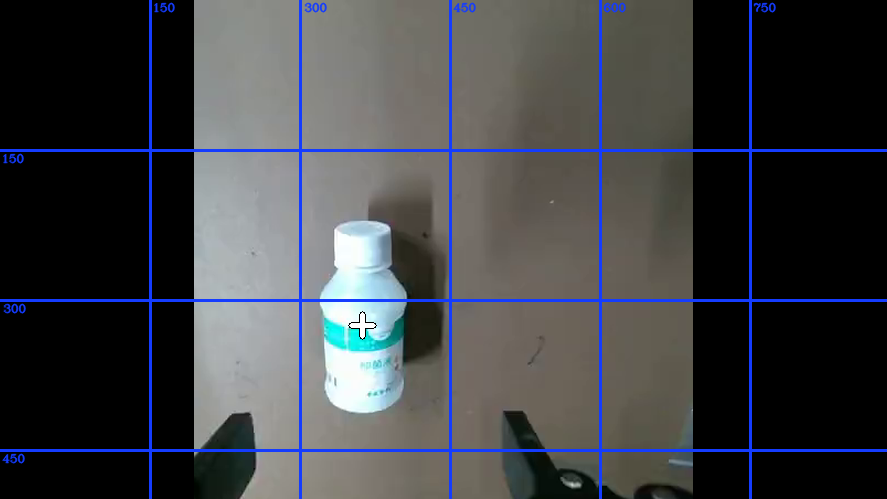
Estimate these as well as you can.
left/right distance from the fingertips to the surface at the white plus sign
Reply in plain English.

Centering the tool tip on the surface at the white plus sign calls for a sideways translation of 0.013 metres to the left.

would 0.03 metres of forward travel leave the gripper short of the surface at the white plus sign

yes

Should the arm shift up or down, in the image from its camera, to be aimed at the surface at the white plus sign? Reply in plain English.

Per the wrist feed, pointing the jaws at the surface at the white plus sign needs a move up.

